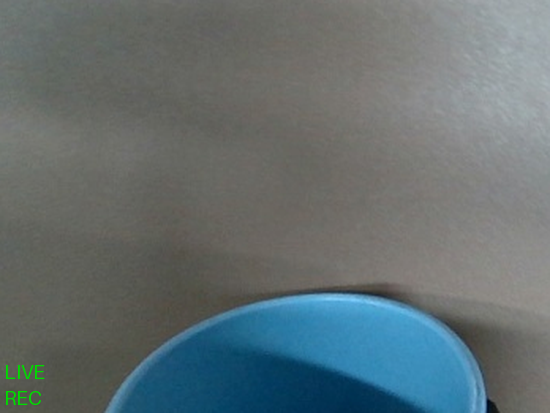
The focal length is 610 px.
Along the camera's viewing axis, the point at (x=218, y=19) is one hundred forty-two millimetres out.
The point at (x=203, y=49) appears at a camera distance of one hundred forty-five millimetres.
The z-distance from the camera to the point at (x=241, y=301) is one hundred sixty millimetres.
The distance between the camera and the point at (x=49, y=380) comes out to one hundred seventy-three millimetres.
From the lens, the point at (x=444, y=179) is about one hundred forty-four millimetres away.
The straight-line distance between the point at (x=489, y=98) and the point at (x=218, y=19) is sixty-five millimetres.
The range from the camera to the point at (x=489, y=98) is one hundred thirty-eight millimetres.
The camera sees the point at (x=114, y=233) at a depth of one hundred fifty-nine millimetres.
